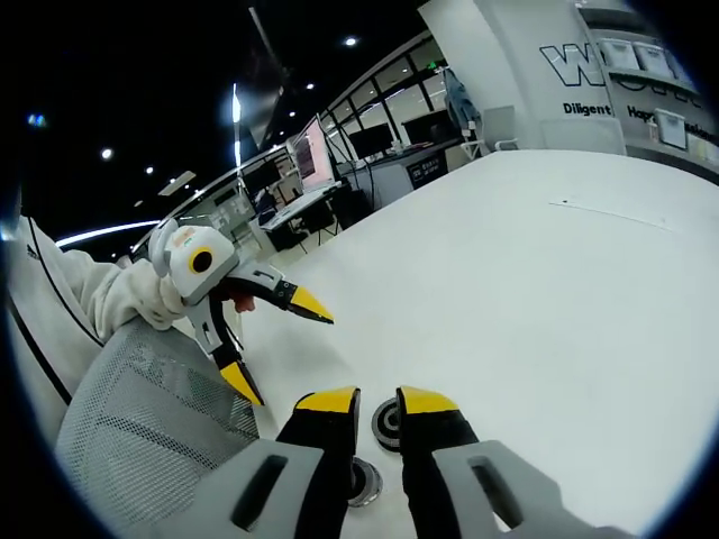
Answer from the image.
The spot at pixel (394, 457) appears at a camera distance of 5.5 in.
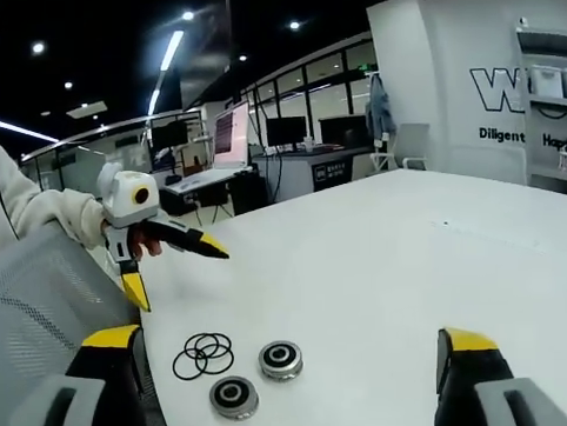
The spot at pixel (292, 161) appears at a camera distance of 94.6 in.
